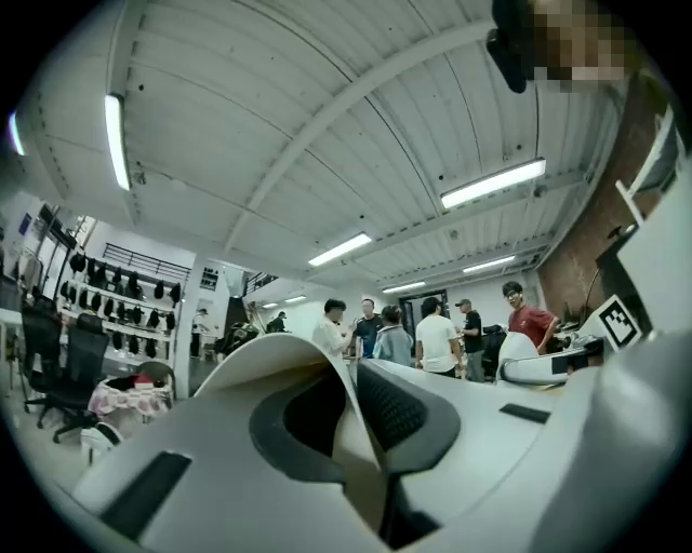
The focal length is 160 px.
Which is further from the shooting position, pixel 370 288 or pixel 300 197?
pixel 370 288

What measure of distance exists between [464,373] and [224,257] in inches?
176.59

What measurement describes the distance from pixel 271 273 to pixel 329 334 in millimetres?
2607

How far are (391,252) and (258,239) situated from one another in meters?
2.621

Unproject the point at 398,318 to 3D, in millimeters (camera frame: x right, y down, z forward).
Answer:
(509, 417, 1602)

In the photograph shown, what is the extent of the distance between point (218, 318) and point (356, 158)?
213.03 inches

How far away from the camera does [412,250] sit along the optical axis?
3.214 meters

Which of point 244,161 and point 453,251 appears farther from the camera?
point 453,251

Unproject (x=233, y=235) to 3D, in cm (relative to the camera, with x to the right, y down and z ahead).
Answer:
(-191.4, -68.9, 233.1)

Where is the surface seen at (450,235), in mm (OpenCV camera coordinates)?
(1869, -765, 2672)

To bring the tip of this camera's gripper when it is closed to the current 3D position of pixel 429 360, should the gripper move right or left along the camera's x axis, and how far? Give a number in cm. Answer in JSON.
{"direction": "right", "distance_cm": 98.3}

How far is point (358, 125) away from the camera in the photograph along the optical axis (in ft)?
3.682

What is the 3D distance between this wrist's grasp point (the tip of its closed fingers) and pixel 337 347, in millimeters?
1597

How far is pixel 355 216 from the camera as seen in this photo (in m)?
2.308

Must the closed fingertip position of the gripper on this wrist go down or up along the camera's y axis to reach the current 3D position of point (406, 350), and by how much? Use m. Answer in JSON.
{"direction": "down", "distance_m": 0.655}

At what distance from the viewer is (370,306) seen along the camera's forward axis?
2445mm

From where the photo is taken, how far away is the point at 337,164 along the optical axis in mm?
1514

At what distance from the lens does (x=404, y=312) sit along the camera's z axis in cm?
539.9

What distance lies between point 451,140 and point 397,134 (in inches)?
21.74

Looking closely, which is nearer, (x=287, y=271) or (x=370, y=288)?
(x=287, y=271)

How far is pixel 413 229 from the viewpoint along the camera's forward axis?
8.175ft

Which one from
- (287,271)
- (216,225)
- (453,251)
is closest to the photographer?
(216,225)

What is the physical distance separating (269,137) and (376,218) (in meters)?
1.719

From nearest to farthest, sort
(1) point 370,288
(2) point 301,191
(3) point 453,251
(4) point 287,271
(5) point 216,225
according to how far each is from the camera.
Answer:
1. (2) point 301,191
2. (5) point 216,225
3. (3) point 453,251
4. (4) point 287,271
5. (1) point 370,288

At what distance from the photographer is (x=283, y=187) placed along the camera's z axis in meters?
1.754

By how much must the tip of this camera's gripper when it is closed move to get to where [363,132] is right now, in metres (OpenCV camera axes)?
(0.129, -1.368, 1.071)

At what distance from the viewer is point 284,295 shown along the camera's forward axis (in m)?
5.340
